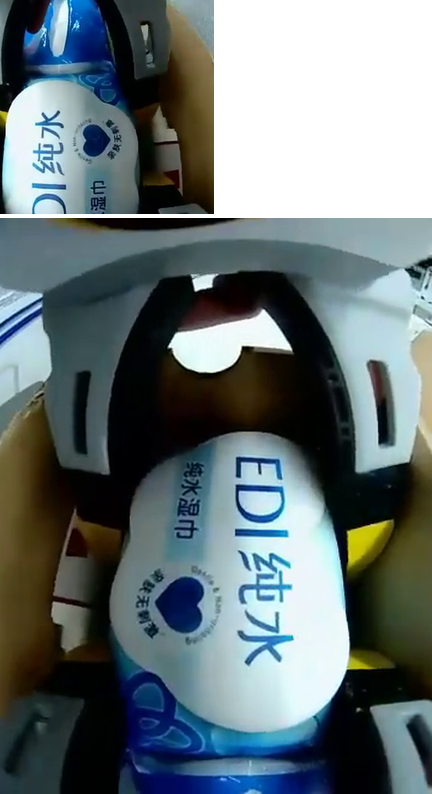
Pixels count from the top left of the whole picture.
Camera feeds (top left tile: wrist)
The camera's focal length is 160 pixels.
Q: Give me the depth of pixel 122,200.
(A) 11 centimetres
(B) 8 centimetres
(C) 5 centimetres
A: B
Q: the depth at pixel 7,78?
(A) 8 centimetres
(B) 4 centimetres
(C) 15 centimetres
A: A
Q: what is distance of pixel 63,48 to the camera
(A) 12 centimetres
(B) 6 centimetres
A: A
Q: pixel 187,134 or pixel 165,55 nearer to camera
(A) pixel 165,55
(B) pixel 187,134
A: A
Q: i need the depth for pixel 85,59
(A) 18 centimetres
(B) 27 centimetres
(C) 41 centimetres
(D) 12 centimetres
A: D
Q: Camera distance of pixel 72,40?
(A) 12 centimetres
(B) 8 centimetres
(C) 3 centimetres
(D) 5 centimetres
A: A
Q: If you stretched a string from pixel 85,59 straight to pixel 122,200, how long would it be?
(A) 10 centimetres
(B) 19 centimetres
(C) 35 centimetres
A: A
